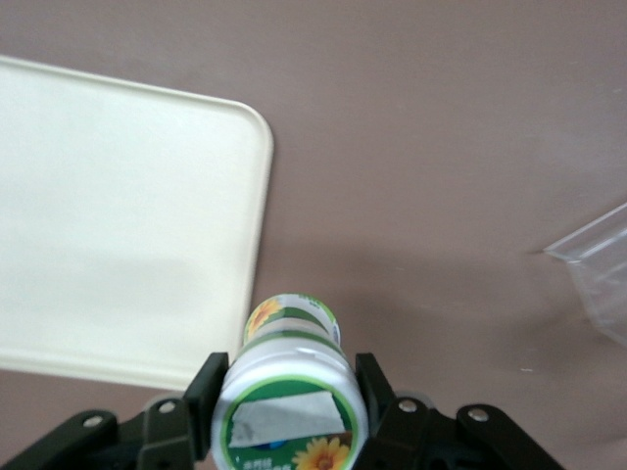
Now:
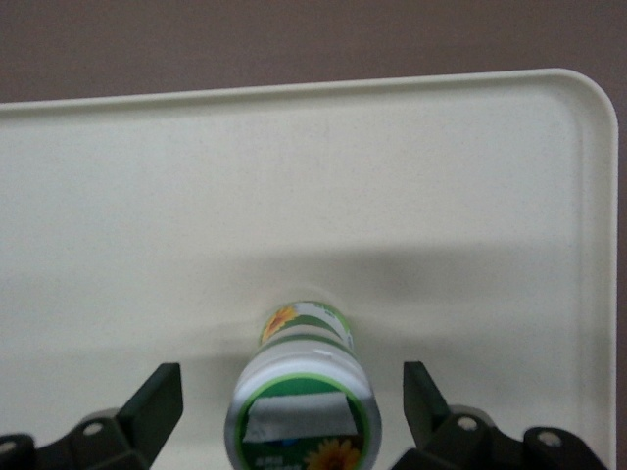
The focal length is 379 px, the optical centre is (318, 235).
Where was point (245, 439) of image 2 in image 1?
moved
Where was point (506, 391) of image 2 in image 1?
[190, 294]
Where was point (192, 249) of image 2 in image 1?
[0, 158]
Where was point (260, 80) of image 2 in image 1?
[62, 61]
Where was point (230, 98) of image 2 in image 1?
[38, 68]
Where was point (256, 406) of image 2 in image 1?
moved
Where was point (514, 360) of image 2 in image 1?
[198, 276]
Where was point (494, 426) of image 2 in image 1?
on the gripper
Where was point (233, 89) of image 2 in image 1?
[39, 63]
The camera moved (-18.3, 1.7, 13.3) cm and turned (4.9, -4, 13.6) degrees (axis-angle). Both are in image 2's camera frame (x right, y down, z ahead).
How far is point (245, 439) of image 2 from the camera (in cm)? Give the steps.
Same point in image 1: it moved, so can't triangulate
Depth ≈ 12.3 cm
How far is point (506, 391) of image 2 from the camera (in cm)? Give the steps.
Same point in image 1: (190, 294)
Lens distortion: small
Without the rotation = (190, 294) rotated by (-4.9, 4, -13.6) degrees = (237, 352)
Disparity in x = 237 - 506 = -269 px
Pixels from centre = 237 - 318 = -81 px
Depth = (focal length * move right - pixels from centre * move ahead) / disparity = (379 * (-18.3) - (-81) * 13.3) / (-269) = (-6935.7 - (-1077.3)) / (-269) = -5858.4 / (-269) = 21.8 cm
